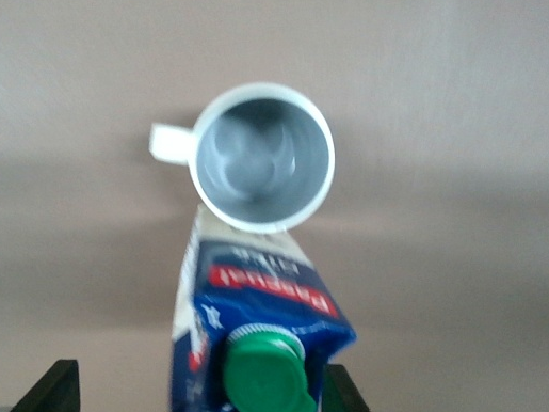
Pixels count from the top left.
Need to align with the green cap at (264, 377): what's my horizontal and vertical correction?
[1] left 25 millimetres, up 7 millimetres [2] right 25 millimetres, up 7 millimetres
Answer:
2
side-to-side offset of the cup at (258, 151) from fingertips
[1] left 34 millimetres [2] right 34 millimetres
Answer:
2
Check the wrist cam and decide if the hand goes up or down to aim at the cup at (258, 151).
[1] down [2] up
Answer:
2
